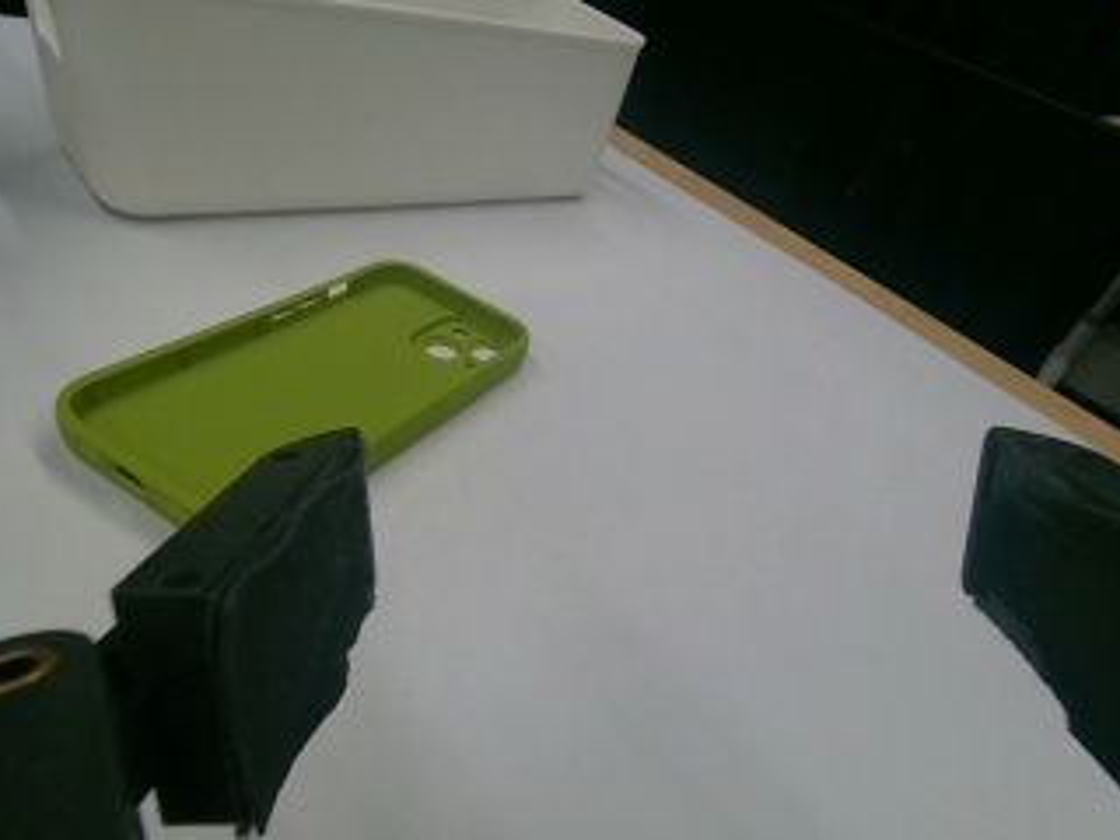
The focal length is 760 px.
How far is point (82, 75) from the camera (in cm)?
27.1
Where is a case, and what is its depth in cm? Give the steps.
Pixel: (383, 348)
Edge pixels: (100, 471), (505, 315)
Size in the image = √((505 − 100)² + (471 − 315)²) = 434 px
Physical size ≈ 15.4 cm
Depth = focal length × physical size ÷ size in the image = 760 × 15.4 ÷ 434 = 27.0 cm
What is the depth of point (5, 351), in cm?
23.4
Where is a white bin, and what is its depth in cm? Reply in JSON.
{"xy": [239, 106], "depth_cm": 30.2}
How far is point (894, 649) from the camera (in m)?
0.243
